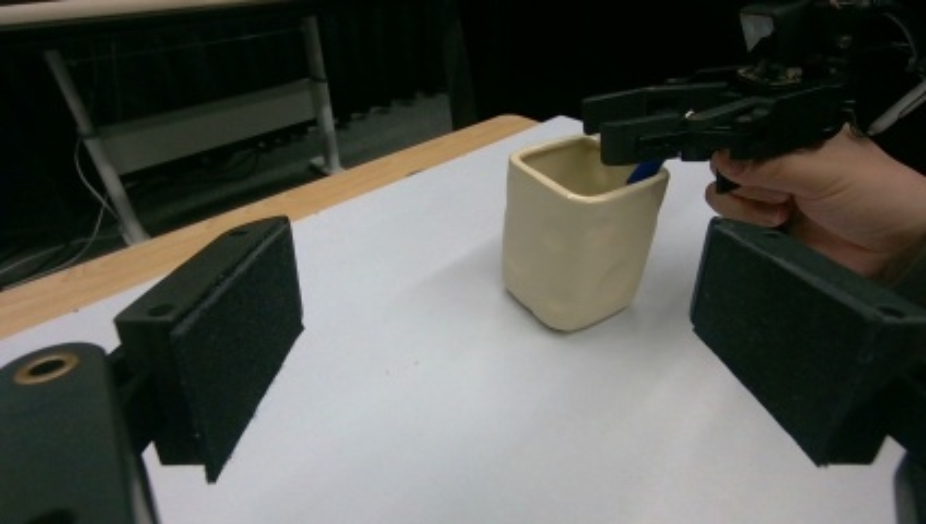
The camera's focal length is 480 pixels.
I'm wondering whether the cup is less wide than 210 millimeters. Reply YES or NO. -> YES
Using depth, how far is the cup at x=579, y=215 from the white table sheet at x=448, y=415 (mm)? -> about 138 millimeters
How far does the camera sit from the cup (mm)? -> about 268 millimeters
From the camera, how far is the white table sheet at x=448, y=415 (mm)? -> about 277 millimeters
